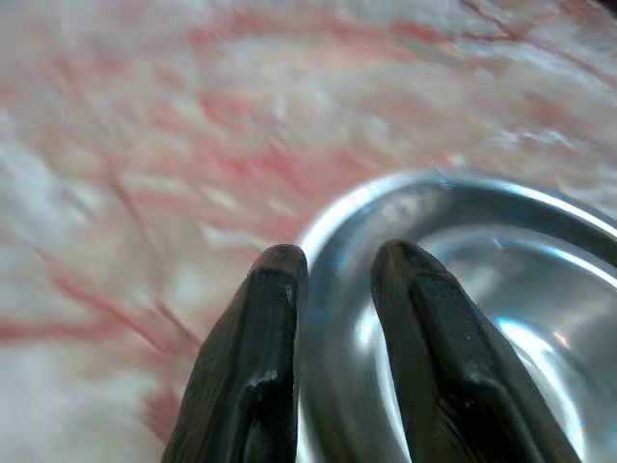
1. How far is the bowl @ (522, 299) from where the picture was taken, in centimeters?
17.5 cm
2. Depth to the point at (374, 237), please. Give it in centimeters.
17.0 cm
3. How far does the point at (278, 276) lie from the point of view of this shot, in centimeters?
7.4 cm
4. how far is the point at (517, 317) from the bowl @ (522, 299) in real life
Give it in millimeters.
8 mm
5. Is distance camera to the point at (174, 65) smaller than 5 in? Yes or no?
no
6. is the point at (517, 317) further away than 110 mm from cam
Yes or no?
yes
